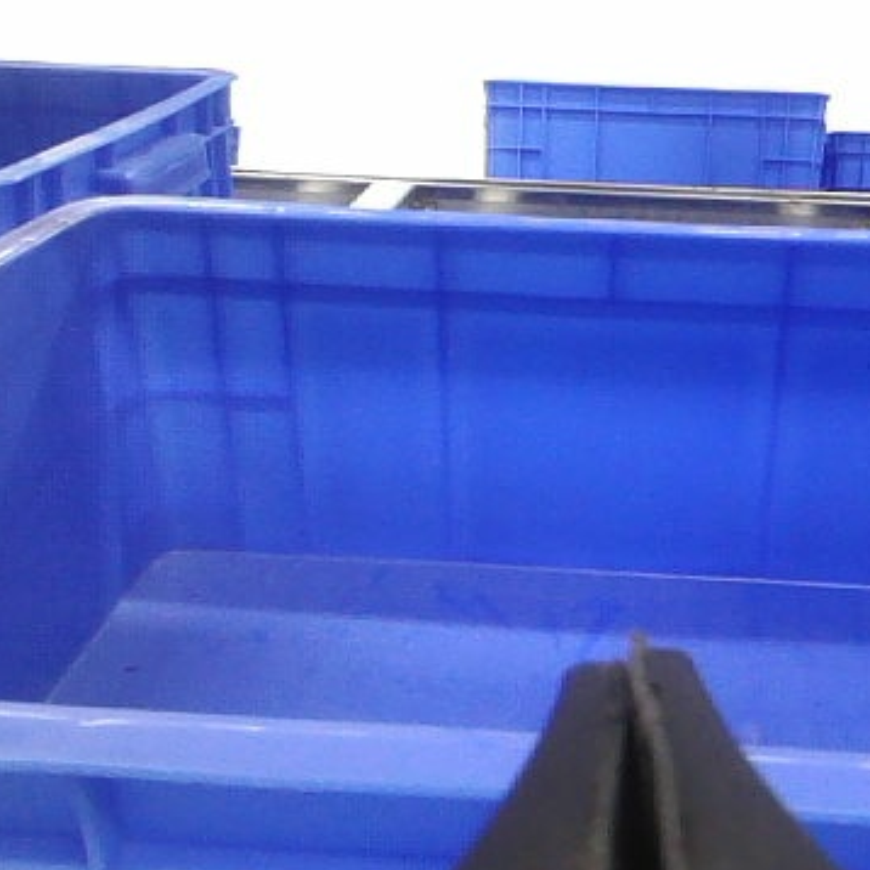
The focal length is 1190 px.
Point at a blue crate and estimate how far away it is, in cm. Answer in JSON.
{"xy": [548, 130], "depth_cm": 150.5}
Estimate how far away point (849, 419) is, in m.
0.496
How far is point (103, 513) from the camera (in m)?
0.486
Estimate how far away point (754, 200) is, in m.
1.142
